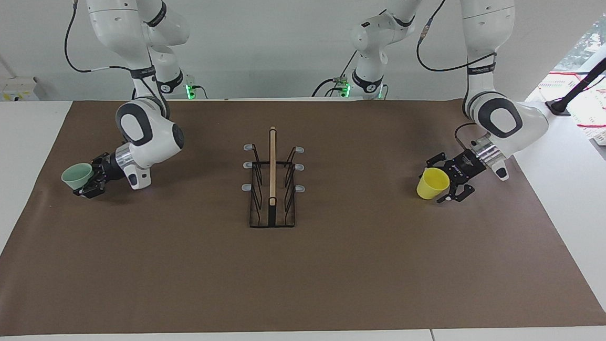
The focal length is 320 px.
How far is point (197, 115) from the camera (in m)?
1.195
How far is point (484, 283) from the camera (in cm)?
85.9
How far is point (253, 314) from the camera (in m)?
0.805
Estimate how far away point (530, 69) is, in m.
1.985
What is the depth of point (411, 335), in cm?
78.2
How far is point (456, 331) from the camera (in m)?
0.790
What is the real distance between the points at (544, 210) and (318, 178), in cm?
70.2
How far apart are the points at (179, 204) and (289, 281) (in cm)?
39.8
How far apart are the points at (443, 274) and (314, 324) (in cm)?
38.1
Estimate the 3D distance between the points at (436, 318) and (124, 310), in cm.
77.9
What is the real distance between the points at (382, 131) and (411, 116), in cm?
14.2
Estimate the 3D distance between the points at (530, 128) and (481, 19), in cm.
31.3
